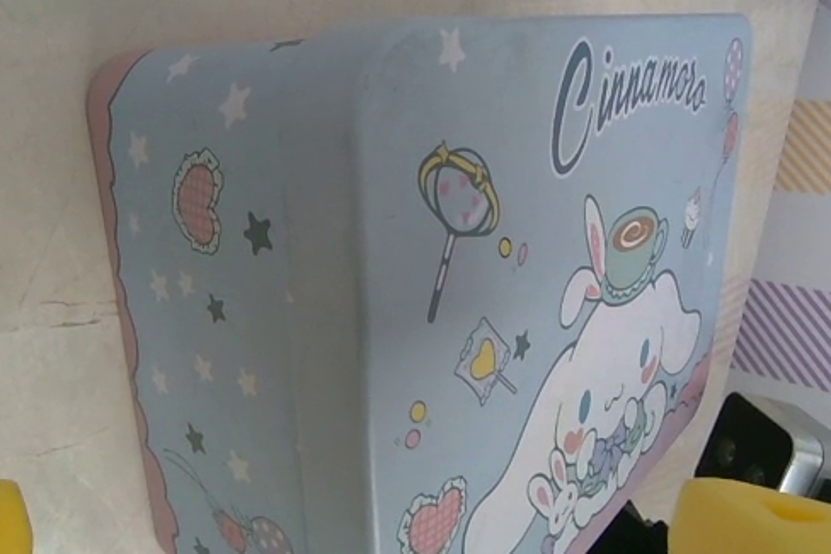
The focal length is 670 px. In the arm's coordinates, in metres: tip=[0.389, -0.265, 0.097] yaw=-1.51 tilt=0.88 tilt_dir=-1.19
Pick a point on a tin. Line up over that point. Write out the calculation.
Tin: pixel (491, 280)
Going straight down, the gripper lands at: (320, 501)
Error right in the picture ≈ 0.034 m
Error up in the picture ≈ 0.027 m
Picture right, in the arm's axes = (cos(yaw), sin(yaw)) = (cos(-1.51), sin(-1.51)) = (0.061, -0.998)
Picture up, in the arm's axes = (-sin(yaw), cos(yaw)) = (0.998, 0.061)
Move = error right × picture right + error up × picture up = 0.034 × (0.061, -0.998) + 0.027 × (0.998, 0.061) = (0.029, -0.032) m
Goal = tip + move = (0.389, -0.265) + (0.029, -0.032) = (0.418, -0.297) m
Distance to move = √(0.029² + (-0.032)²) = 0.043 m
Already lined up (within 0.02 m)? 0.043 ≥ 0.02, so no
